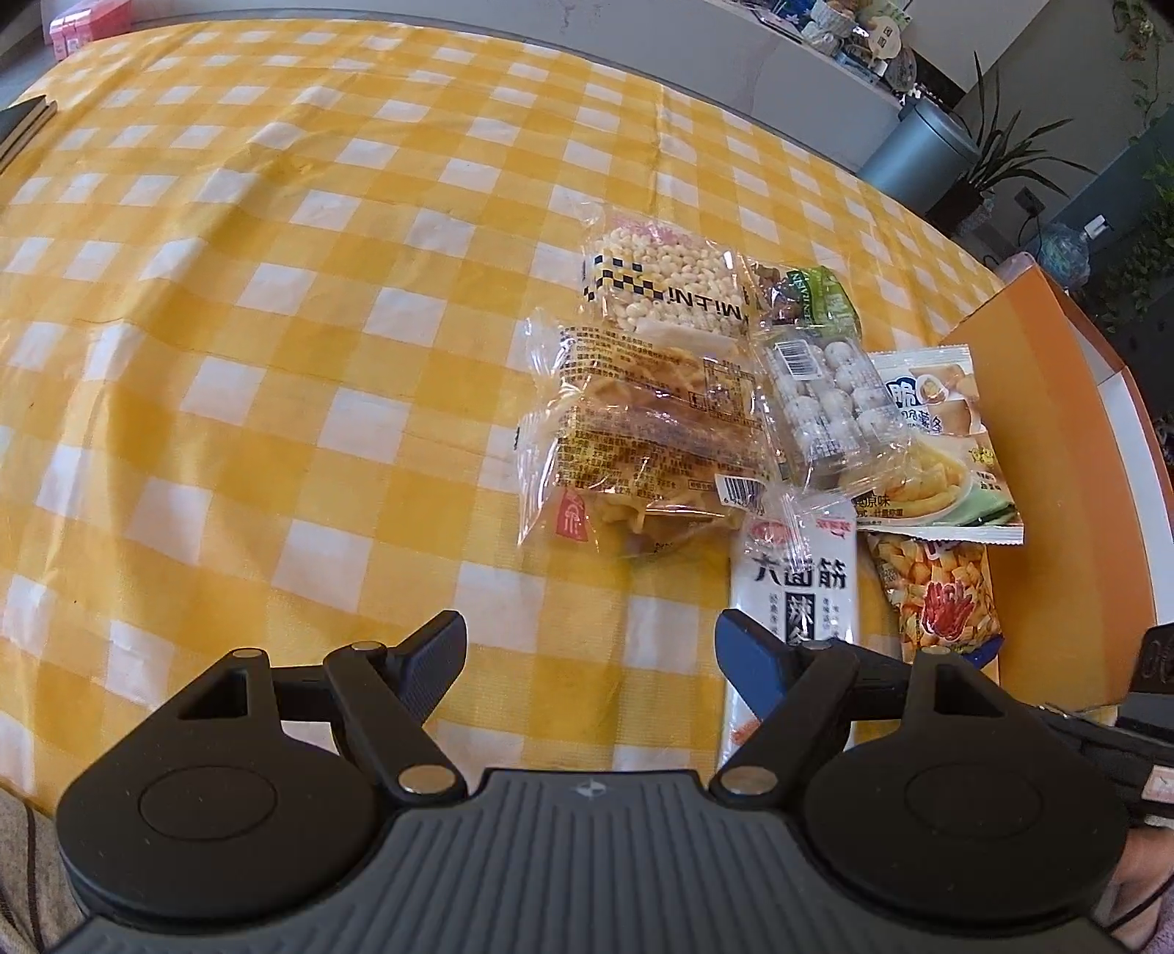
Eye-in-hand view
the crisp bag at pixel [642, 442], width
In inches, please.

3.9 inches.

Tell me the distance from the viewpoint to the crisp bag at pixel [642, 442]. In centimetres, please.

19.1 centimetres.

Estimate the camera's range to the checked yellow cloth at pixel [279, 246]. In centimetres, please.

20.5 centimetres.

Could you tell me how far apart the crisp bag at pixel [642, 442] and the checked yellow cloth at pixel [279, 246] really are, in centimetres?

18.8 centimetres.

